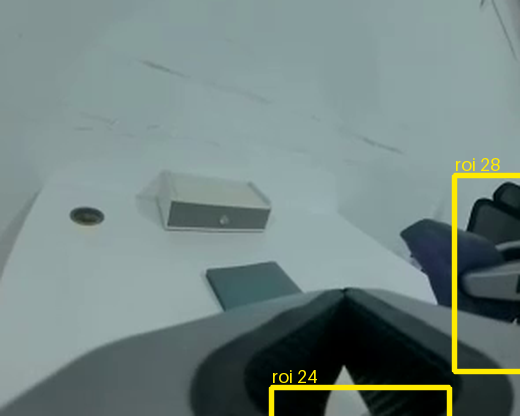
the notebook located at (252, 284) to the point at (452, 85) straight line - 119.4 cm
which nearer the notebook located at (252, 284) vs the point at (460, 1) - The notebook located at (252, 284)
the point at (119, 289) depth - 37.6 cm
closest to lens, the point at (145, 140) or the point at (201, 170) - The point at (145, 140)
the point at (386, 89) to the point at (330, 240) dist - 55.2 cm
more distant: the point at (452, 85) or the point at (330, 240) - The point at (452, 85)
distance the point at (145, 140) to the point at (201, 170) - 14.9 cm
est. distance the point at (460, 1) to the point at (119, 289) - 146.5 cm
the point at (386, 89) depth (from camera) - 76.7 cm
